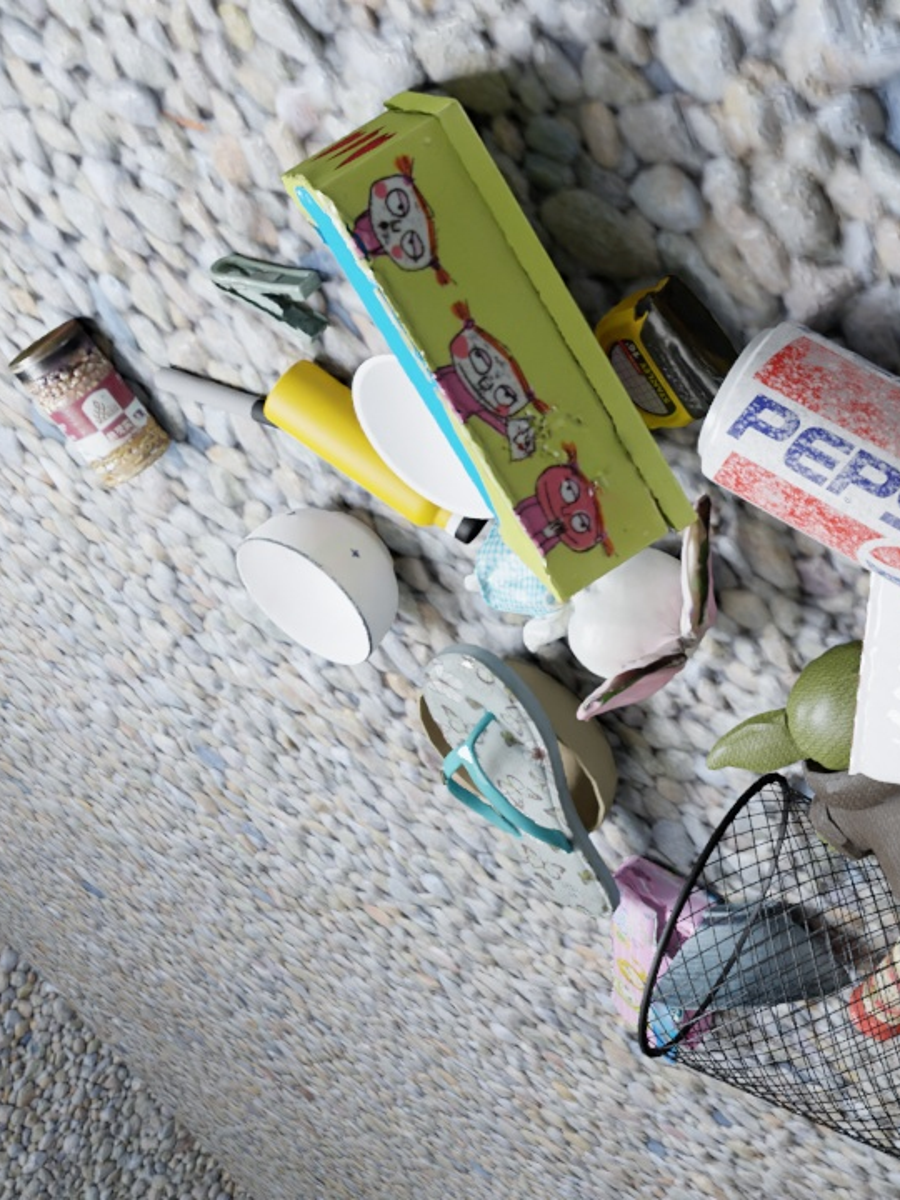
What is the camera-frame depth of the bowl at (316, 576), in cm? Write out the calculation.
Edges: (265, 522), (382, 638)
True span parallel to the image plane ≈ 11.1 cm
Span in pixels = sqrt((382 - 265)^2 + (638 - 522)^2) = 165 px
Focal length ≈ 1530 px
Distance = focal length * true span / span in pixels = 1530 * 11.1 / 165 = 102.9 cm
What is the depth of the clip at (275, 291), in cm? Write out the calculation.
Edges: (211, 264), (328, 324)
True span parallel to the image plane ≈ 7.5 cm
Span in pixels = sqrt((328 - 211)^2 + (324 - 264)^2) = 131 px
Distance = focal length * true span / span in pixels = 1530 * 7.5 / 131 = 87.6 cm
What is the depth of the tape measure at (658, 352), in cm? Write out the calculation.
Edges: (632, 293), (705, 416)
True span parallel to the image plane ≈ 6.7 cm
Span in pixels = sqrt((705 - 632)^2 + (416 - 293)^2) = 143 px
Distance = focal length * true span / span in pixels = 1530 * 6.7 / 143 = 71.7 cm
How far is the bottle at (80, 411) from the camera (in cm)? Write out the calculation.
Edges: (41, 337), (143, 471)
True span parallel to the image plane ≈ 11.6 cm
Span in pixels = sqrt((143 - 41)^2 + (471 - 337)^2) = 168 px
Distance = focal length * true span / span in pixels = 1530 * 11.6 / 168 = 105.6 cm
